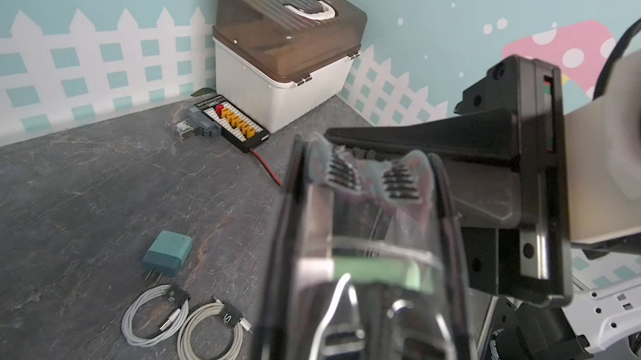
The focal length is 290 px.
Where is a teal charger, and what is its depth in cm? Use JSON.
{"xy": [166, 252], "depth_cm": 37.3}
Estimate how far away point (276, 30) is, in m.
0.49
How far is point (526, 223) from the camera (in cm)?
11.1
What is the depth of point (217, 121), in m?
0.57
